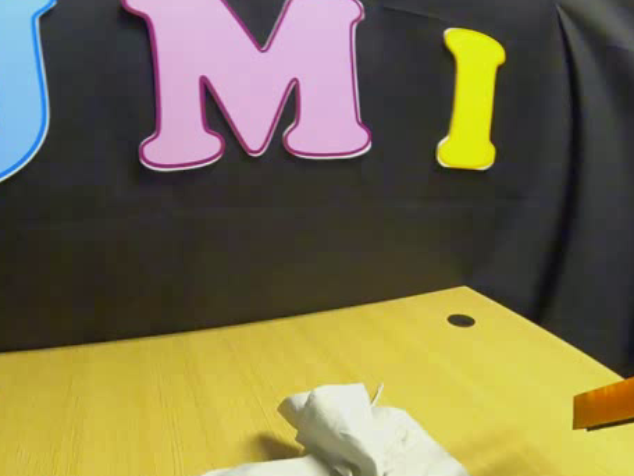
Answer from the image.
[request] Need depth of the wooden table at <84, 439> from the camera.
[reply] Around 0.434 m.
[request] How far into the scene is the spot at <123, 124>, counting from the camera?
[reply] Around 0.510 m.
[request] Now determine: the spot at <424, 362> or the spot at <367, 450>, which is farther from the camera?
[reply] The spot at <424, 362>.
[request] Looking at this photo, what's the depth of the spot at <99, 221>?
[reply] Around 0.549 m.
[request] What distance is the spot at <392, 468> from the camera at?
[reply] Around 0.391 m.
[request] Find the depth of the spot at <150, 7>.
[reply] Around 0.453 m.
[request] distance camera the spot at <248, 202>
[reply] Around 0.652 m.
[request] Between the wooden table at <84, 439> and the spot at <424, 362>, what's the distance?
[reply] Around 0.522 m.
